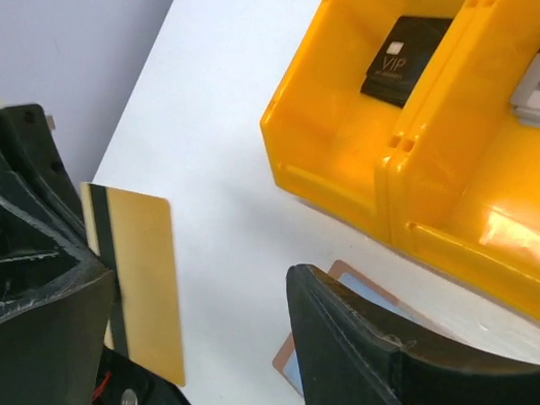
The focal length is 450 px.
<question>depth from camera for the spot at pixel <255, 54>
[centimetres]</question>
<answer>about 50.7 centimetres</answer>
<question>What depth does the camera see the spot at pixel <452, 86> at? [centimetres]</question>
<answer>about 26.3 centimetres</answer>
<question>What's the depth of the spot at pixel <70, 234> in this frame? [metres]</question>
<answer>about 0.197 metres</answer>
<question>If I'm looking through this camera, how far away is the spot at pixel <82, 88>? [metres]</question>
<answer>about 0.672 metres</answer>
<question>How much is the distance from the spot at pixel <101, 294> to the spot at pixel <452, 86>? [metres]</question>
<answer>about 0.222 metres</answer>
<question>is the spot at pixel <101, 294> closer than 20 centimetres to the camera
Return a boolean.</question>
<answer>true</answer>
